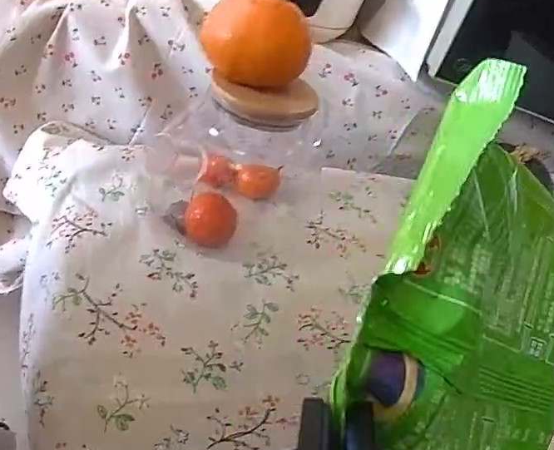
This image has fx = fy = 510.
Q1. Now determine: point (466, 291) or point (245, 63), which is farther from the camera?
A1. point (245, 63)

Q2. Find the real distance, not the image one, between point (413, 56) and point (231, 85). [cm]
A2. 27 centimeters

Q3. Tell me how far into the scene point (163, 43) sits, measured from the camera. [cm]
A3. 50 centimeters

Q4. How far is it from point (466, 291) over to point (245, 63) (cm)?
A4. 27 centimeters

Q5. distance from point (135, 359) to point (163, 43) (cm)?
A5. 33 centimeters

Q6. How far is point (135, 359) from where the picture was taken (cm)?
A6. 31 centimeters

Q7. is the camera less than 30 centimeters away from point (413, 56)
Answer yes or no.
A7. no

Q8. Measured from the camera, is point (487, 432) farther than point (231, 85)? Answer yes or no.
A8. no

